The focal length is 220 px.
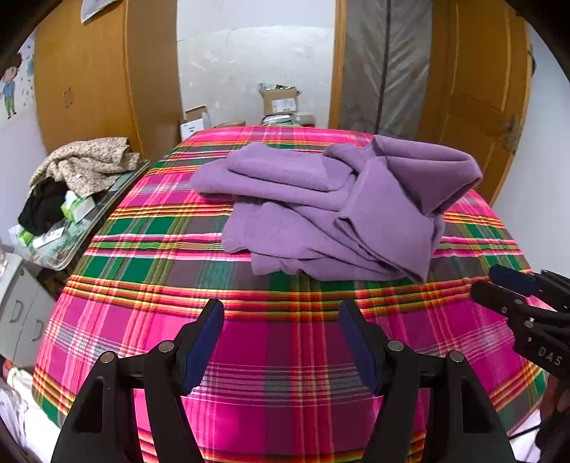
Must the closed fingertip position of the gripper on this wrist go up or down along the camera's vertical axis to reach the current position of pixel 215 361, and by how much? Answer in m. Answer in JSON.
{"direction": "down", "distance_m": 0.059}

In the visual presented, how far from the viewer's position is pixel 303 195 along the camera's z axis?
0.233 m

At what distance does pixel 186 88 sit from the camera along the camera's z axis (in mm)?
1043

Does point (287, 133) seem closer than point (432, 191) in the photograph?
No

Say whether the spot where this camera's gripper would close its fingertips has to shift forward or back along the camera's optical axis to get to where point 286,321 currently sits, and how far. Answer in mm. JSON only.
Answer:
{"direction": "forward", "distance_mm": 53}

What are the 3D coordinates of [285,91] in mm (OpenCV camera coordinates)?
(10, -867, 1020)

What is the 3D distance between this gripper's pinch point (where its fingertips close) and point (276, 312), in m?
0.064

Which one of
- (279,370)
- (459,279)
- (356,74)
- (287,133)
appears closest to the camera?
(279,370)

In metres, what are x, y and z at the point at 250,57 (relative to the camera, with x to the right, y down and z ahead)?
(-0.194, -1.112, 0.936)

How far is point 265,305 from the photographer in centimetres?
19.4

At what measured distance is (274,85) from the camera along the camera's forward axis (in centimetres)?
107.4

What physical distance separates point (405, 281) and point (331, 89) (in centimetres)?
133.9

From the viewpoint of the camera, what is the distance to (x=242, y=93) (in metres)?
1.104

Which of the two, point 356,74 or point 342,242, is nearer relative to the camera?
point 342,242

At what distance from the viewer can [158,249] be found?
0.237m

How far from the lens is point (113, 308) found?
0.582 feet

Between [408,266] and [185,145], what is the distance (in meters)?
0.541

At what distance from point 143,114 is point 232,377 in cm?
112.2

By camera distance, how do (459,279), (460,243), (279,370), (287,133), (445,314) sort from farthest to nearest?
(287,133)
(460,243)
(459,279)
(445,314)
(279,370)

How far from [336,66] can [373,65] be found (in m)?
0.464

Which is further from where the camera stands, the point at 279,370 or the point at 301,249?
the point at 301,249

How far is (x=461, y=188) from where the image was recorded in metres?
0.183

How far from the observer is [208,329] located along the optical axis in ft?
0.300

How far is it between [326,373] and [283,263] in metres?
0.107

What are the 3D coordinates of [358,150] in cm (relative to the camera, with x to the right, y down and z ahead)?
(10.6, -13.5, 28.1)

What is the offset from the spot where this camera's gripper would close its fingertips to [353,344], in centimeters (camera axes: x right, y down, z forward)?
(3.2, 1.1, -4.0)

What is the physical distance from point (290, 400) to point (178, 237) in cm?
21.8
